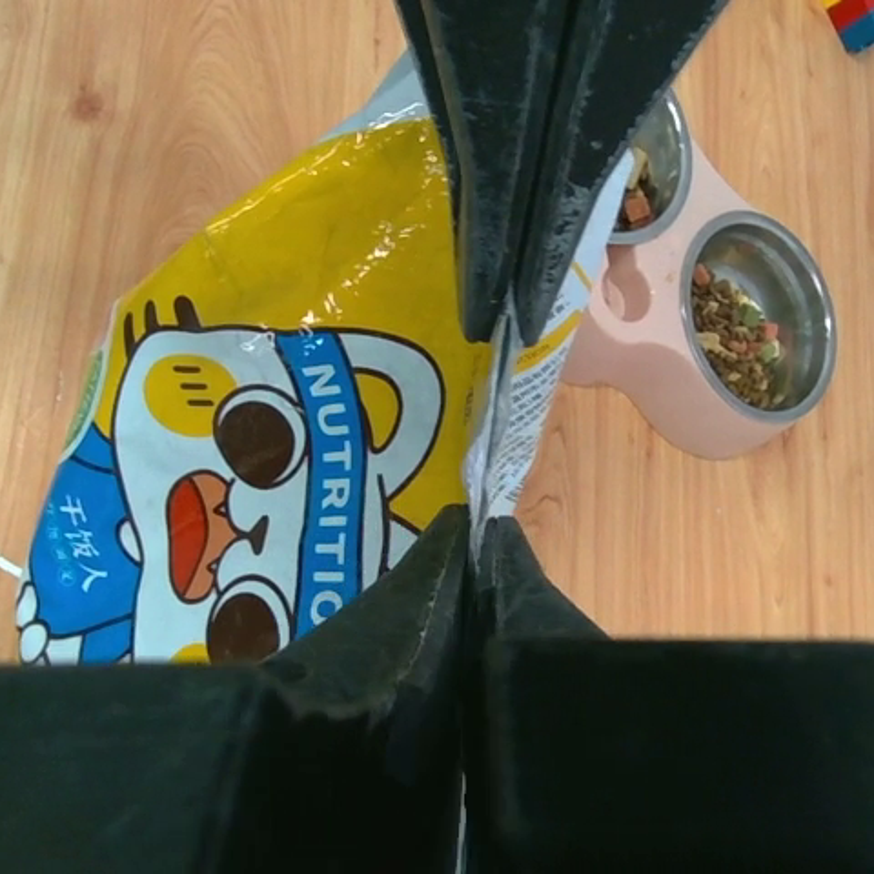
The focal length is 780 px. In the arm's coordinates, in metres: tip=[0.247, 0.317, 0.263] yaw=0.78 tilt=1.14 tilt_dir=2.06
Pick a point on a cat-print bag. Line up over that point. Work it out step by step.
Cat-print bag: pixel (257, 474)
Where the gripper would land: (212, 555)
Error right in the picture ≈ -0.025 m (as if seen from straight overhead; perspective puts the point's pixel right of the landing spot)
Error up in the picture ≈ 0.016 m
Picture right, in the arm's axes = (cos(yaw), sin(yaw)) = (cos(0.78), sin(0.78)) = (0.711, 0.703)
Picture up, in the arm's axes = (-sin(yaw), cos(yaw)) = (-0.703, 0.711)
Move = error right * picture right + error up * picture up = -0.025 * (0.711, 0.703) + 0.016 * (-0.703, 0.711) = (-0.029, -0.006) m
Goal = tip + move = (0.247, 0.317) + (-0.029, -0.006) = (0.218, 0.311) m
Length of the move = sqrt((-0.029)^2 + (-0.006)^2) = 0.030 m
Lined up to begin with (within 0.02 m)? 0.030 >= 0.02, so no
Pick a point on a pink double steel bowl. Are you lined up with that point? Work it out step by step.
Pink double steel bowl: pixel (638, 354)
Where the gripper would land: (212, 555)
Error right in the picture ≈ 0.216 m
Error up in the picture ≈ 0.114 m
Picture right, in the arm's axes = (cos(yaw), sin(yaw)) = (cos(0.78), sin(0.78)) = (0.711, 0.703)
Picture up, in the arm's axes = (-sin(yaw), cos(yaw)) = (-0.703, 0.711)
Move = error right * picture right + error up * picture up = 0.216 * (0.711, 0.703) + 0.114 * (-0.703, 0.711) = (0.073, 0.233) m
Goal = tip + move = (0.247, 0.317) + (0.073, 0.233) = (0.320, 0.550) m
Length of the move = sqrt(0.073^2 + 0.233^2) = 0.244 m
Lined up (within 0.02 m)? 0.244 >= 0.02, so no
